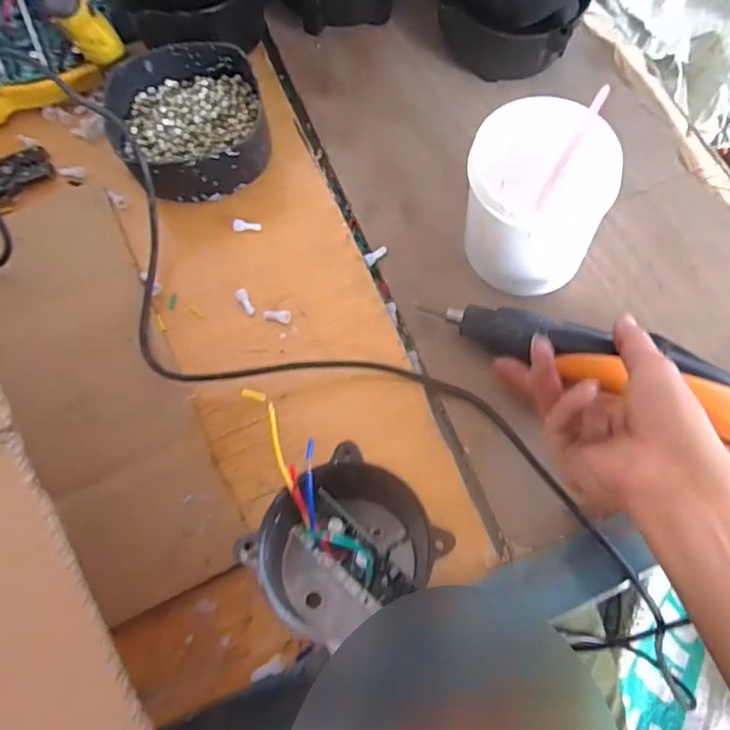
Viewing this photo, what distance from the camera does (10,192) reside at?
1.690 feet

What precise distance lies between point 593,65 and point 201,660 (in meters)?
0.565

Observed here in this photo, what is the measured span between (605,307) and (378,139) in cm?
24.2

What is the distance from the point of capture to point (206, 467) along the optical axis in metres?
0.408

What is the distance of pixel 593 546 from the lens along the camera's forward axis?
0.363m

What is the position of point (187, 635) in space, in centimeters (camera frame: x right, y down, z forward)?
(-10.7, 16.7, 37.3)

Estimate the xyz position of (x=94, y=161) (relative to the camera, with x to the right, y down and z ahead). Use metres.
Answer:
(-0.226, -0.171, 0.525)

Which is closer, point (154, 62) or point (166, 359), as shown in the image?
point (166, 359)

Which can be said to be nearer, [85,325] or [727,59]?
[85,325]

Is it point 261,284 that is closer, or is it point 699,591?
point 699,591

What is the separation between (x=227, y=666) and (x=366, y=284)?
10.85 inches

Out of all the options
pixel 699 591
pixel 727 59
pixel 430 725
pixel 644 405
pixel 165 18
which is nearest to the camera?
pixel 699 591

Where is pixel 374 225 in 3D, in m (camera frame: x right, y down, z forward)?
(0.010, -0.114, 0.487)

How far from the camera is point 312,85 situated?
0.550m

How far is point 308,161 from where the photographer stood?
506mm

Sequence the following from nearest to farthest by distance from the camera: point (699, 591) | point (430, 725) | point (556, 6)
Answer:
1. point (699, 591)
2. point (430, 725)
3. point (556, 6)

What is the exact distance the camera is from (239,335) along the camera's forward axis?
45.0 centimetres

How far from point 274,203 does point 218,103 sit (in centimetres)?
9.7

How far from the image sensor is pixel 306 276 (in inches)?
18.36

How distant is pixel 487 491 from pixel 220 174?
1.030 ft

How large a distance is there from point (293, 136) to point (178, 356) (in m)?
0.217

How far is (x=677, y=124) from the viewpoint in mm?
488

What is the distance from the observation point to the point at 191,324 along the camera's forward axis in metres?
0.458
